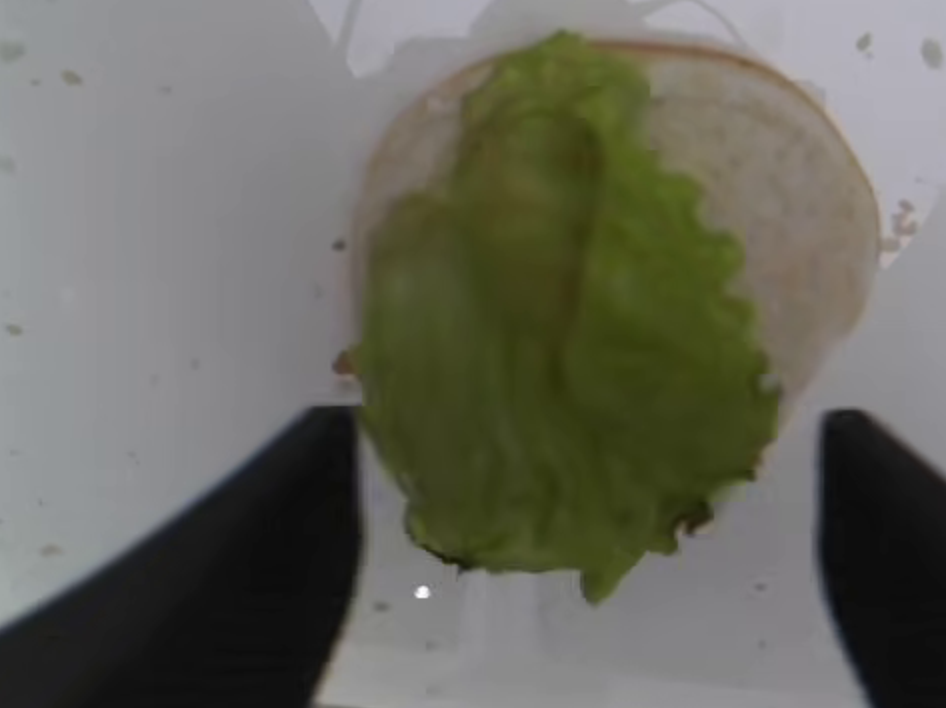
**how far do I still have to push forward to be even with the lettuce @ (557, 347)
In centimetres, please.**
1.3 cm

